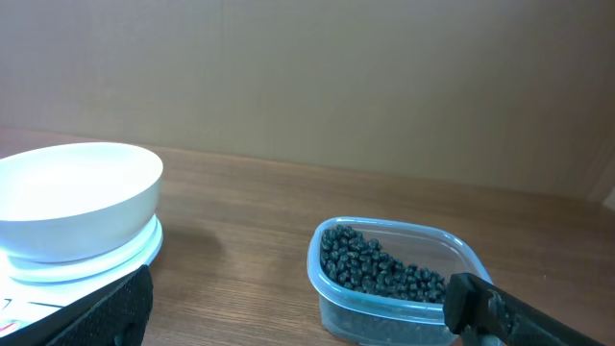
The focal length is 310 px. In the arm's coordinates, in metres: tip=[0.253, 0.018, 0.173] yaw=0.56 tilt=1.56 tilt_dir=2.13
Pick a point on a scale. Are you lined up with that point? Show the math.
Scale: pixel (96, 259)
Going straight down, the gripper lands: below the image
Error right in the image ≈ -0.183 m
Error up in the image ≈ 0.154 m
Image right, in the arm's axes = (cos(yaw), sin(yaw)) = (cos(0.56), sin(0.56)) = (0.847, 0.531)
Image up, in the arm's axes = (-sin(yaw), cos(yaw)) = (-0.531, 0.847)
Move = error right * image right + error up * image up = -0.183 * (0.847, 0.531) + 0.154 * (-0.531, 0.847) = (-0.237, 0.033) m
Goal = tip + move = (0.253, 0.018) + (-0.237, 0.033) = (0.016, 0.051) m
Distance to move = sqrt((-0.237)^2 + 0.033^2) = 0.239 m
Lined up (within 0.02 m)? 0.239 >= 0.02, so no
